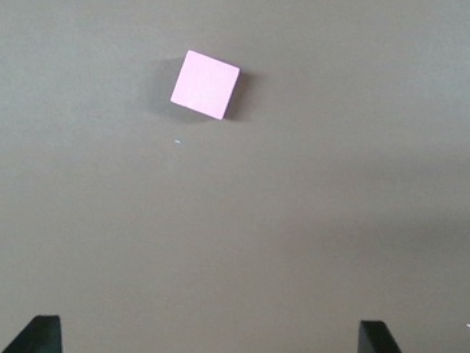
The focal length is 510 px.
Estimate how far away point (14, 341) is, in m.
0.13
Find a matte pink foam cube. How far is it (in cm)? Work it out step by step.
Location: (207, 81)
Edge pixels: (179, 75), (231, 94)
Span in the image = √((231 − 179)² + (94 − 75)²) = 55 px
Physical span ≈ 6.1 cm
Distance from the camera = focal length × physical span / span in the image = 510 × 6.1 / 55 = 56.6 cm
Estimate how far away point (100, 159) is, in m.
0.62
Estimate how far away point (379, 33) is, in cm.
61.2
